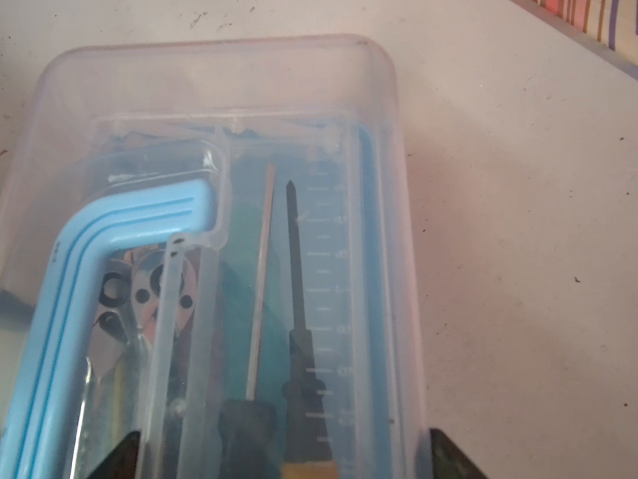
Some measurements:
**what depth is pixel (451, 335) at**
22.4cm.

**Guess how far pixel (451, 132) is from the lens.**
27.9cm.

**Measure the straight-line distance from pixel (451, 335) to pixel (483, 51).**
22.3cm.

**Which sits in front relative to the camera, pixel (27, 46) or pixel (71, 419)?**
Pixel (71, 419).

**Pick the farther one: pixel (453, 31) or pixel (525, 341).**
Pixel (453, 31).

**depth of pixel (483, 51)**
30.7cm.

